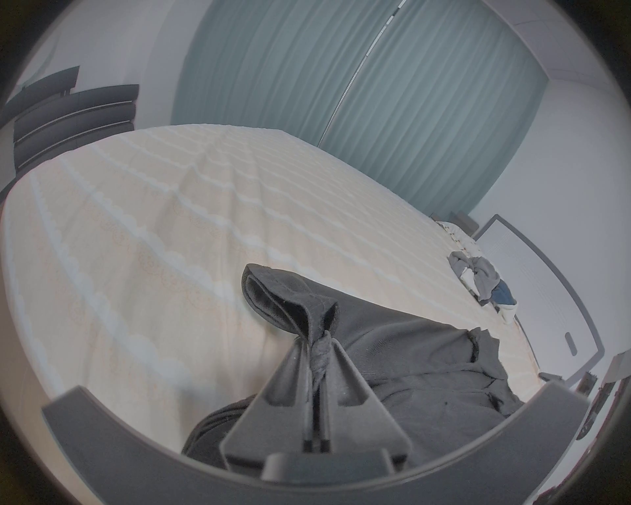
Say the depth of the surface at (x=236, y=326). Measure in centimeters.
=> 11.9
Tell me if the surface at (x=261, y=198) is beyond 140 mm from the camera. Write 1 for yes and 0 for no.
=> 1
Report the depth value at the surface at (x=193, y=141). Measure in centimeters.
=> 31.9
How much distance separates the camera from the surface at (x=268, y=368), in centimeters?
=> 10.8
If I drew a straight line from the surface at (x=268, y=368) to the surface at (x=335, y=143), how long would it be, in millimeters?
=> 1550
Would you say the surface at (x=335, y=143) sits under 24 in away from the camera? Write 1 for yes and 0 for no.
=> 0
